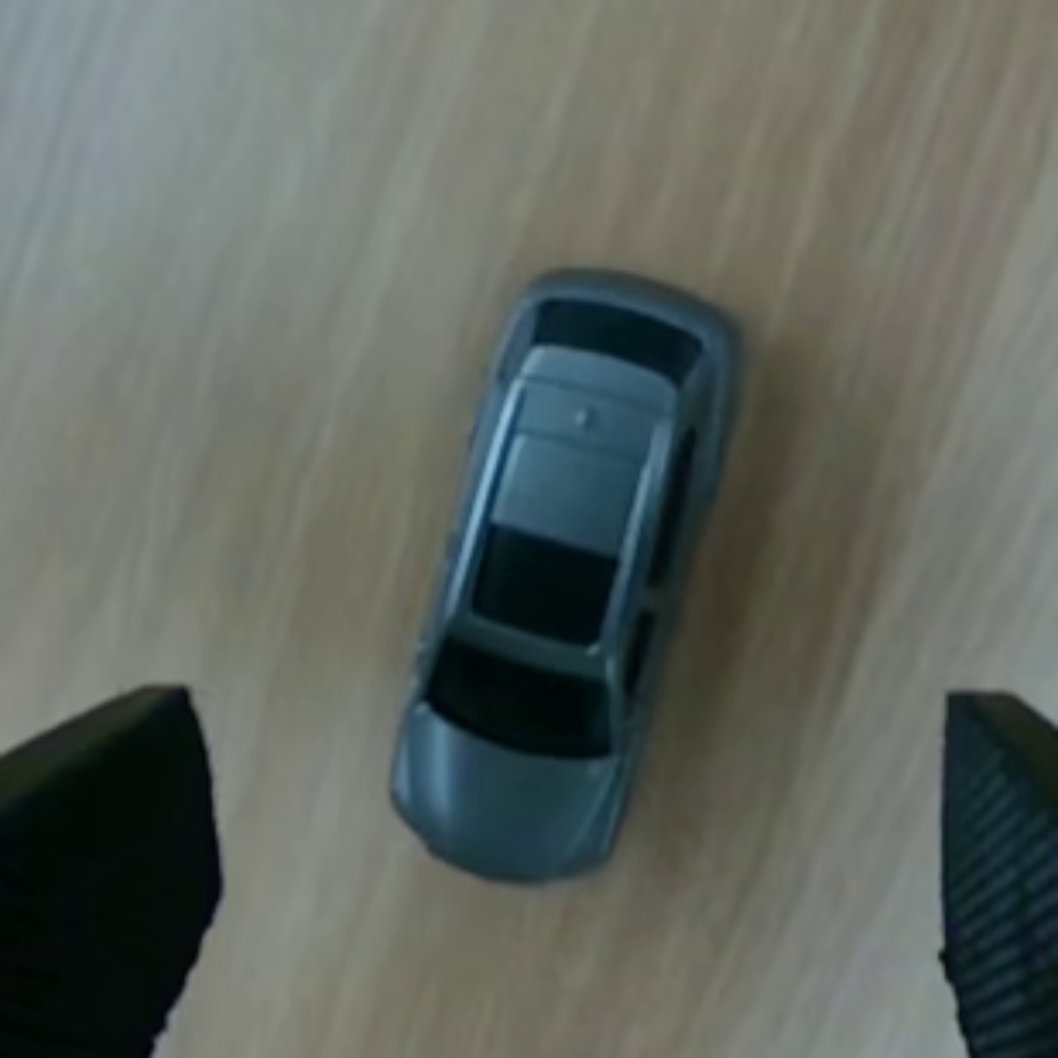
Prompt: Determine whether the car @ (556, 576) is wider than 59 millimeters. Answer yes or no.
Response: No

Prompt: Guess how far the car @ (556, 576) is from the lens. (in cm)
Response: 13.7 centimeters

